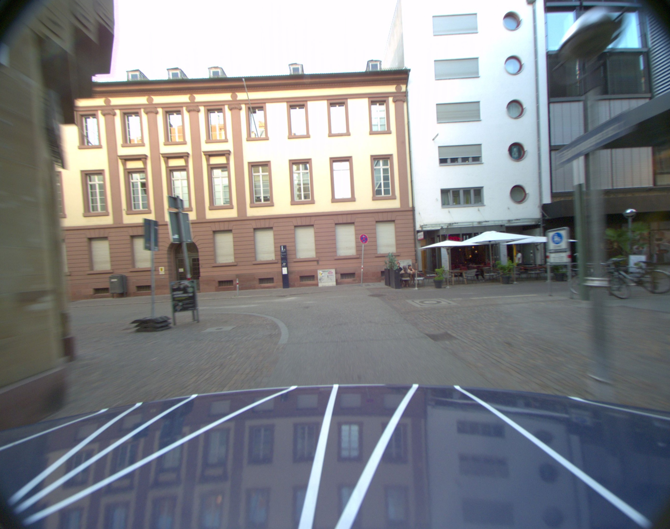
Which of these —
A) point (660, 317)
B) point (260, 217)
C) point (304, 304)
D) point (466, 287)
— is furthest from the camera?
point (260, 217)

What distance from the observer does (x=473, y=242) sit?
13.3 metres

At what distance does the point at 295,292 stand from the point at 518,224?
50.4 feet

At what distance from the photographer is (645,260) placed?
552 inches

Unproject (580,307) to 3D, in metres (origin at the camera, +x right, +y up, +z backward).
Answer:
(6.82, -1.12, -6.57)

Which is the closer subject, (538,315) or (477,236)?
(538,315)

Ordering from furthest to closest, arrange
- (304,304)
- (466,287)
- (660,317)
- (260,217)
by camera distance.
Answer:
(260,217) → (466,287) → (304,304) → (660,317)

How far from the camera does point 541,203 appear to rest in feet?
51.1

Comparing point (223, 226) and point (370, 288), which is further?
point (223, 226)

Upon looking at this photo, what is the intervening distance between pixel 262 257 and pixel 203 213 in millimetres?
4694

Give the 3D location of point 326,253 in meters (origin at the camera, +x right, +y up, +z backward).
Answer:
(-0.67, 0.88, -15.33)

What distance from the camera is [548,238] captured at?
301 inches

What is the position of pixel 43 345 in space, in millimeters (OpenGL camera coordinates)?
(-3205, -855, -2575)

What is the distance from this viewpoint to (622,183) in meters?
15.7

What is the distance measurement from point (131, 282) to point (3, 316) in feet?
55.0

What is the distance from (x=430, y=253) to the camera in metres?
17.0

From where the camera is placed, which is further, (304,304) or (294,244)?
(294,244)

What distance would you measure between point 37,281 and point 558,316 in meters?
9.36

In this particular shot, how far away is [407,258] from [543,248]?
324 inches

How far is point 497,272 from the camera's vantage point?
41.7 feet

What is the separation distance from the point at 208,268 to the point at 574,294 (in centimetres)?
1819

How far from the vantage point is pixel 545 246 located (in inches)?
304

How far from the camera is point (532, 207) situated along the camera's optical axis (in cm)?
1572
